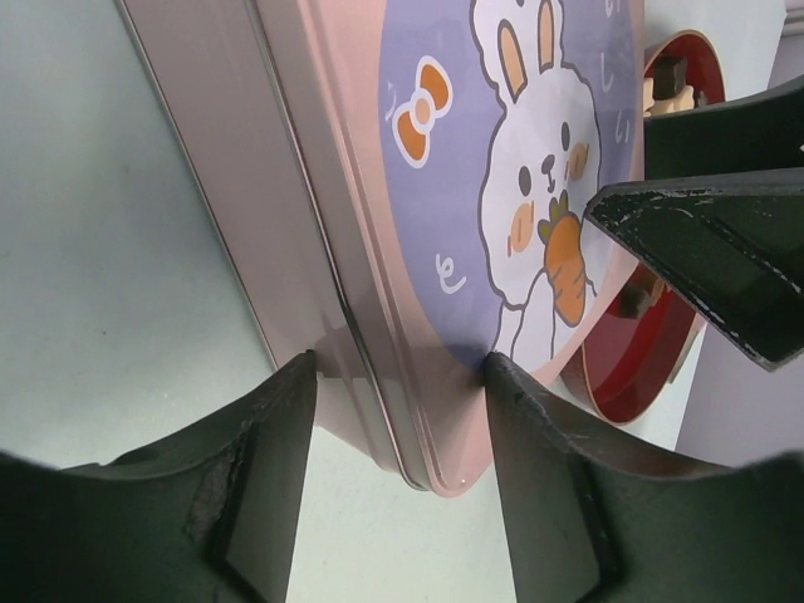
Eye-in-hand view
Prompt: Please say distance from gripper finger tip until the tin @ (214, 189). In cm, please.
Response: 7

